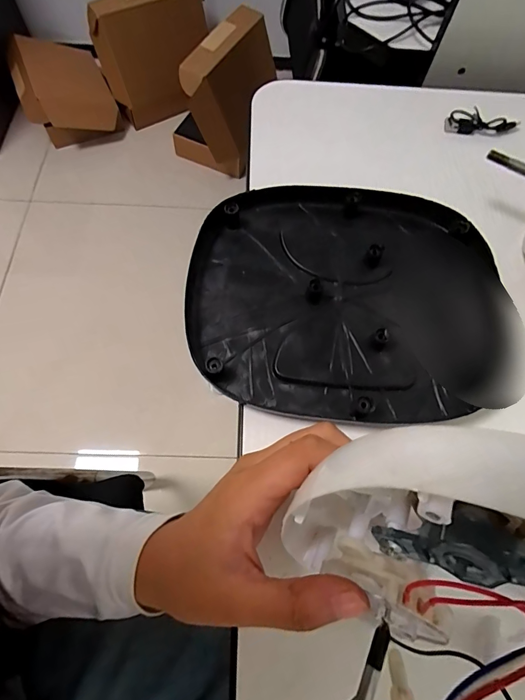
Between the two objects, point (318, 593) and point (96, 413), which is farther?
point (96, 413)

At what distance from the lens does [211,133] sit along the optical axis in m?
1.187

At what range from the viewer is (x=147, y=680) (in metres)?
0.304

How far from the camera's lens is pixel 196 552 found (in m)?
0.177

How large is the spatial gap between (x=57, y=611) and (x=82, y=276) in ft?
4.856

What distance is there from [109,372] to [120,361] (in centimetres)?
7.8

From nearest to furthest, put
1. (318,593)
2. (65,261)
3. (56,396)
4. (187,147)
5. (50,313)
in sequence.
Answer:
1. (318,593)
2. (187,147)
3. (65,261)
4. (50,313)
5. (56,396)

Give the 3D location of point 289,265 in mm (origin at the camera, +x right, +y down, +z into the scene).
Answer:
(21, -66, 297)

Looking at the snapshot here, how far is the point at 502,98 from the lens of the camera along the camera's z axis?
0.387 metres

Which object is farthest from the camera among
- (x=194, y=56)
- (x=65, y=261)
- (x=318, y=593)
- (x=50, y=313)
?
(x=50, y=313)

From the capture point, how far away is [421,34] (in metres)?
0.439

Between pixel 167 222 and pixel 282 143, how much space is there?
3.469 ft

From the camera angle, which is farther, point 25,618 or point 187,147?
point 187,147

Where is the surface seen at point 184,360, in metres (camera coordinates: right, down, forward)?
(-0.369, 0.046, 1.805)

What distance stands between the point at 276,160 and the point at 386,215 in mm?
115

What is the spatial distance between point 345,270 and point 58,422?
6.207 ft

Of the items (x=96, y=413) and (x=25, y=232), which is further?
(x=96, y=413)

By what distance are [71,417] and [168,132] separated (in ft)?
4.453

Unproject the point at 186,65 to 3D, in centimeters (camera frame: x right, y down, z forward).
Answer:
(-20.9, -78.2, 102.2)

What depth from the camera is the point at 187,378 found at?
6.043 ft

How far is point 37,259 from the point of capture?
140.3 cm

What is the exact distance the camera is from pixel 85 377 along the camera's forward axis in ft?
5.882

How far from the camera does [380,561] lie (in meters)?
0.156
